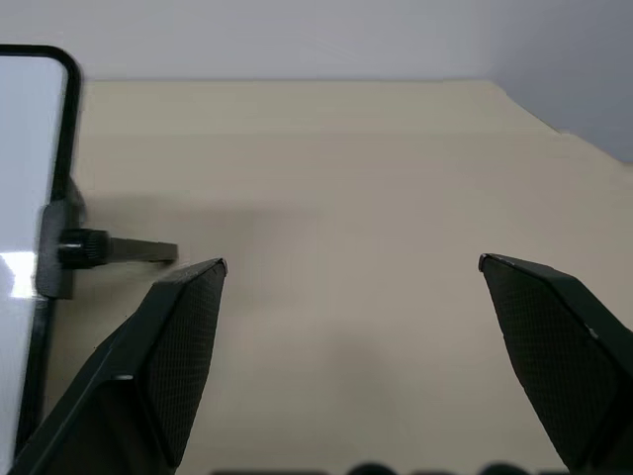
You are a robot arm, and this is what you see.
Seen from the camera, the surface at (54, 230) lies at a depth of 0.15 m.
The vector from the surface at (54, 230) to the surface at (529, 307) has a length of 0.16 m.
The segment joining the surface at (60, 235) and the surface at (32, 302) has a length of 0.03 m.
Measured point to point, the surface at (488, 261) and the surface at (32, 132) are 0.19 m apart.
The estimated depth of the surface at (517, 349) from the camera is 0.09 m.
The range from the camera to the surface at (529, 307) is 0.08 m.
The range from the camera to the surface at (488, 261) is 0.10 m.
